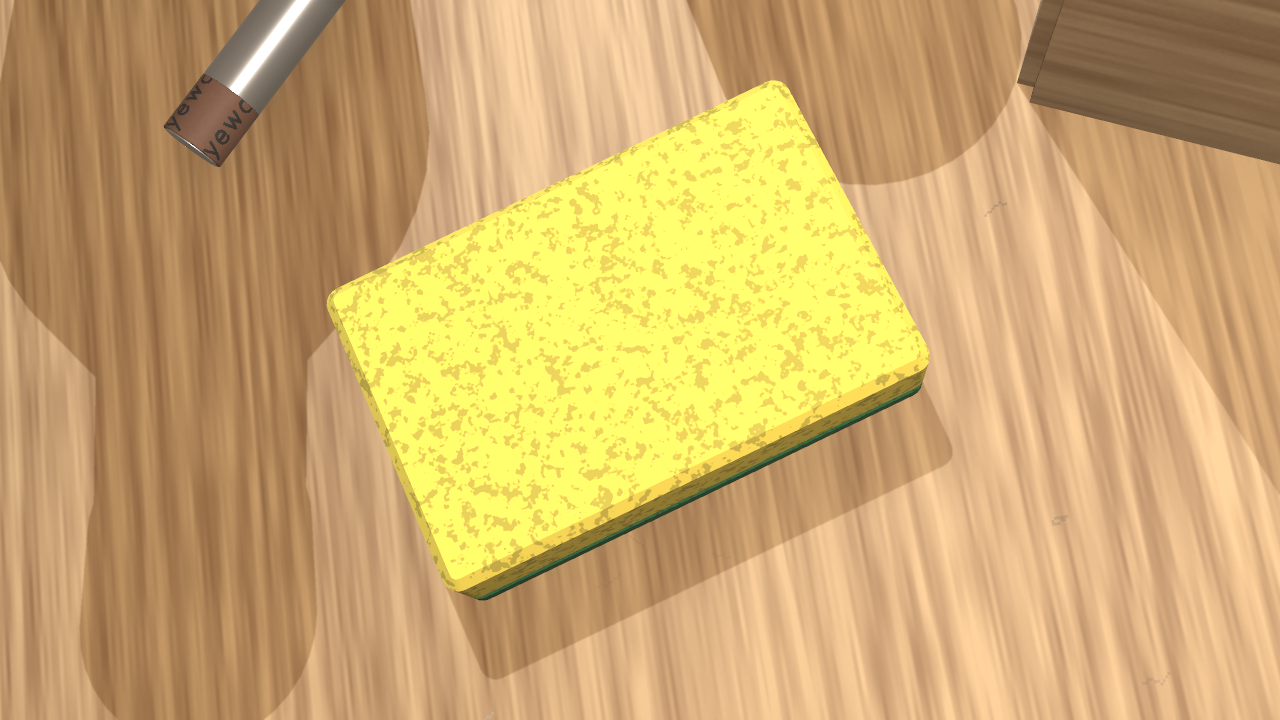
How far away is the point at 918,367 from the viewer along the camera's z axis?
0.917ft

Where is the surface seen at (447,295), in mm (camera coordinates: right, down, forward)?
(-37, -12, 292)

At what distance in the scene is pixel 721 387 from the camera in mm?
281

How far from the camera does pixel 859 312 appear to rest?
11.09 inches

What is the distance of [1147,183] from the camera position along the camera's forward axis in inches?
12.07

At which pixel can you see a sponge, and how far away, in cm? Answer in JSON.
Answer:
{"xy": [626, 342], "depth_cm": 28.5}

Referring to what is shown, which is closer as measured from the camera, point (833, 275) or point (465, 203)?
point (833, 275)

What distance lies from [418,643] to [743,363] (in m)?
0.09

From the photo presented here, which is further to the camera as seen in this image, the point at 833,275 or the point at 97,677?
the point at 97,677

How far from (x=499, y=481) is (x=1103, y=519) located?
0.382 ft

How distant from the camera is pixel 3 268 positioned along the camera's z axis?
0.33 metres

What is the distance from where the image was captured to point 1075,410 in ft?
0.98

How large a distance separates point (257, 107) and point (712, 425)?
12.4 cm

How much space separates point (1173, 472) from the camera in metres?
0.29

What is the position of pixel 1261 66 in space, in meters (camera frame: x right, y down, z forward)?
(0.111, -0.052, 0.270)

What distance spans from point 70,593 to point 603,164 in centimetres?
14.1

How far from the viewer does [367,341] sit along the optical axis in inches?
11.47
